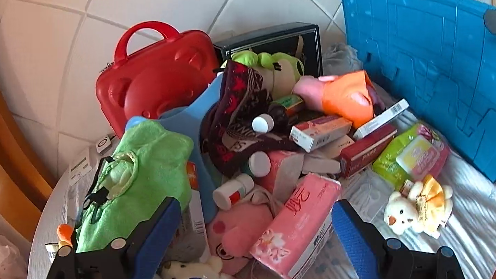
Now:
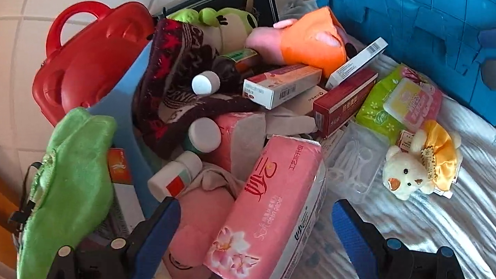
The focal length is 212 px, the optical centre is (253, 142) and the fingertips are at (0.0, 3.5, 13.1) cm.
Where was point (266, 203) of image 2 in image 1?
[299, 217]
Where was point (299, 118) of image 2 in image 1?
[328, 161]
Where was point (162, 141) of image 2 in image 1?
[229, 163]
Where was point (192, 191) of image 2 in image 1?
[243, 204]
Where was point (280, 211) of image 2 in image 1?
[307, 223]
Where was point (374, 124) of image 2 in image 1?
[386, 172]
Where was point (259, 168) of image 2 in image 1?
[297, 194]
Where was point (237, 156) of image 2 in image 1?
[279, 183]
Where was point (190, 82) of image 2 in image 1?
[250, 120]
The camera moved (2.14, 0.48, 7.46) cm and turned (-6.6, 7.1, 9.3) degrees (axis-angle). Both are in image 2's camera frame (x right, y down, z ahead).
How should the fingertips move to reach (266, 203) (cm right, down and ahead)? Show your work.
Same point in image 1: (299, 217)
Lens distortion: too large to triangulate
Depth ~ 13.9 cm
Right of the camera ~ 0.9 cm
Down from the camera ~ 4.2 cm
From the fingertips = (right, down, depth) - fingertips = (0.9, 4.2, 13.9) - (0.0, 3.5, 13.1) = (0.9, 0.7, 0.8) cm
Between the fingers? maybe
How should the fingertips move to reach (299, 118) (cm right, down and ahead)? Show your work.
Same point in image 1: (328, 161)
Lens distortion: small
Without the rotation = (328, 161) rotated by (6.6, -7.1, -9.3) degrees = (300, 127)
Parallax in y = 127 - 118 = 9 px, too small to triangulate
Depth ~ 23.5 cm
Right of the camera = (x - centre x) * depth / focal length = (299 - 253) * 23.5 / 212 = 5.1 cm
Down from the camera = (y - centre y) * depth / focal length = (118 - 142) * 23.5 / 212 = -2.7 cm
From the fingertips = (right, down, depth) - fingertips = (5.1, -2.7, 23.5) - (0.0, 3.5, 13.1) = (5.1, -6.2, 10.4) cm
Between the fingers? no
